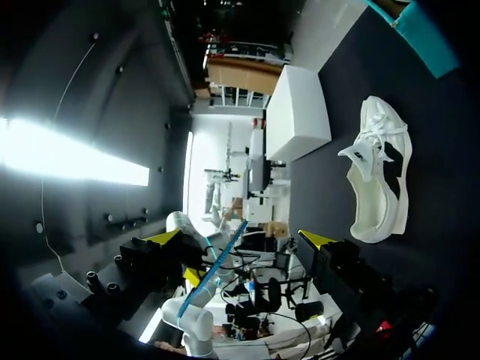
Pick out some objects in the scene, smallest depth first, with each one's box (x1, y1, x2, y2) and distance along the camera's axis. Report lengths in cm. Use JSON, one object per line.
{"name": "white box", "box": [266, 65, 332, 163], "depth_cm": 44.2}
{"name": "brown cardboard box", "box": [263, 221, 289, 238], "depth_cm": 277.9}
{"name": "white box", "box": [244, 199, 273, 224], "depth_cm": 373.9}
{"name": "brown cardboard box", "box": [224, 208, 242, 221], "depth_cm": 427.5}
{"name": "brown cardboard box", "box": [232, 197, 243, 209], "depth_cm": 436.2}
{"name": "brown cardboard box", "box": [195, 88, 212, 98], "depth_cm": 444.3}

